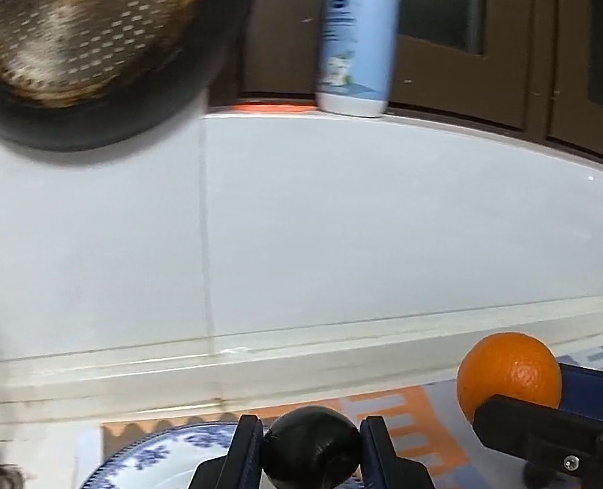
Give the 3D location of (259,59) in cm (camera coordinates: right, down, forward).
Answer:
(-3.7, -16.9, 33.6)

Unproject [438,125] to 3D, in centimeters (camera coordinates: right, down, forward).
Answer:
(12.7, -11.8, 35.7)

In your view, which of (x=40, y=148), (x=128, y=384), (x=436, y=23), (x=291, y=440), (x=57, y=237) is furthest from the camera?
(x=436, y=23)

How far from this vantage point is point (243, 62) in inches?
13.13

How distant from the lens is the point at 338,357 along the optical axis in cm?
36.4

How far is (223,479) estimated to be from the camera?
81 mm

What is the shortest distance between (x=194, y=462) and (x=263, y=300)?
14.6 centimetres

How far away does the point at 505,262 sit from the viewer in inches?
15.98

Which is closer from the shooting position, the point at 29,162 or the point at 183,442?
the point at 29,162

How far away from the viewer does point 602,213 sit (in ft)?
1.408

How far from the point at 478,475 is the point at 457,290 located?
0.193 meters

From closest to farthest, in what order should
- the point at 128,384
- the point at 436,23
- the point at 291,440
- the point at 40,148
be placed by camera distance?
the point at 291,440
the point at 40,148
the point at 128,384
the point at 436,23

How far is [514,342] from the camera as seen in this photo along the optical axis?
0.129 metres

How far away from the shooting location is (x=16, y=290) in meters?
0.271

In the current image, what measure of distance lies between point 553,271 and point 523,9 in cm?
33.4

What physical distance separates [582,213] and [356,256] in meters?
0.314

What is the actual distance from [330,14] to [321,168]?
0.443 ft

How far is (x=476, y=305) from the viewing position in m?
0.414

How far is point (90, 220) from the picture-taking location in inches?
10.86

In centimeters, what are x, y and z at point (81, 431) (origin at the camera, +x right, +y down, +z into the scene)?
(-19.6, 15.4, 28.6)

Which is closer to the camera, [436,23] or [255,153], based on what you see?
[255,153]

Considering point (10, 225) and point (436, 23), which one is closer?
point (10, 225)

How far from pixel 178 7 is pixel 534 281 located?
457 mm
